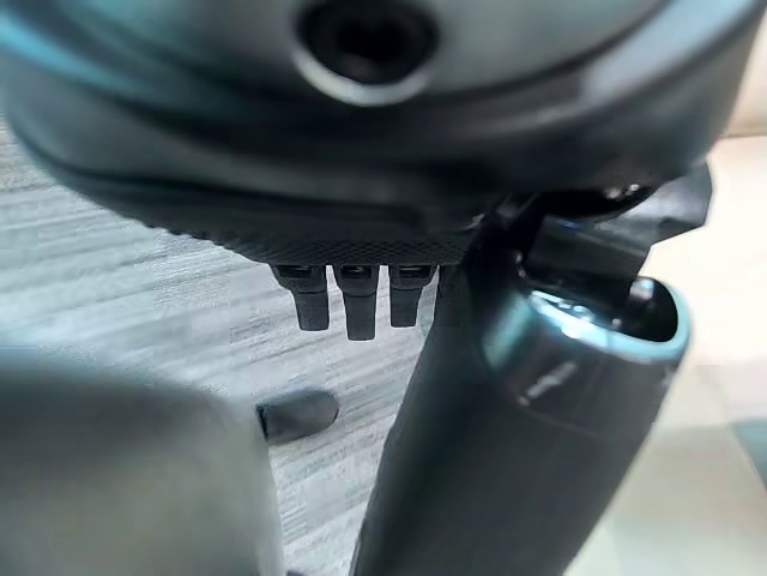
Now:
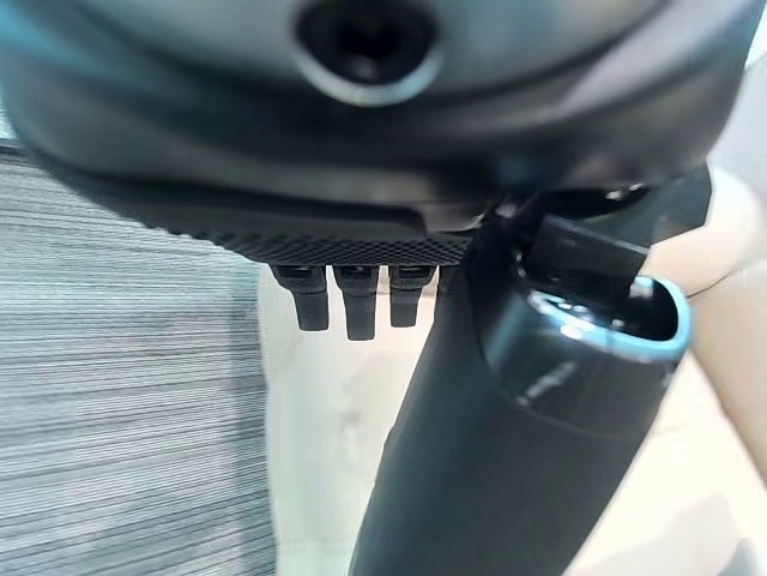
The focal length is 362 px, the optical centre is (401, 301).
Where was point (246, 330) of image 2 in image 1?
hidden
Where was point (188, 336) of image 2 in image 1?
hidden
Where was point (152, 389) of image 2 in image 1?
hidden
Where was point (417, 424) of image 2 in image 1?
on the gripper
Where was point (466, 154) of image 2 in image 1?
on the gripper
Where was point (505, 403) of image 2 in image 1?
on the gripper
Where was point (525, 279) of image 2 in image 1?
on the gripper
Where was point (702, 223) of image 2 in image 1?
on the gripper
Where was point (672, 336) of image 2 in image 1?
on the gripper
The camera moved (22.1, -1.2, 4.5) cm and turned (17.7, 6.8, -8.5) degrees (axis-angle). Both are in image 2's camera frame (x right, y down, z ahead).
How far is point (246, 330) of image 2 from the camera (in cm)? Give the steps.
In image 1: hidden, so can't triangulate
Estimated depth ≈ 71.6 cm
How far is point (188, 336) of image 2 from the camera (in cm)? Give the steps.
In image 1: hidden, so can't triangulate
Estimated depth ≈ 66.8 cm
